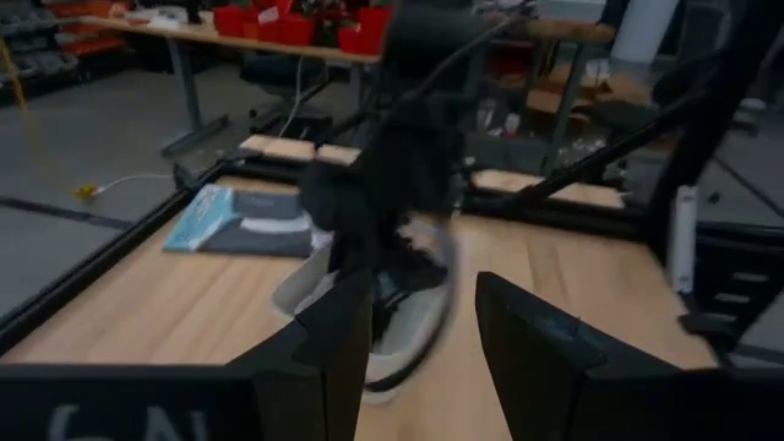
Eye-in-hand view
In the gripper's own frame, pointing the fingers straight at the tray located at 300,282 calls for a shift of 11 cm left and 13 cm down.
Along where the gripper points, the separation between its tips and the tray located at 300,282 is 26 cm.
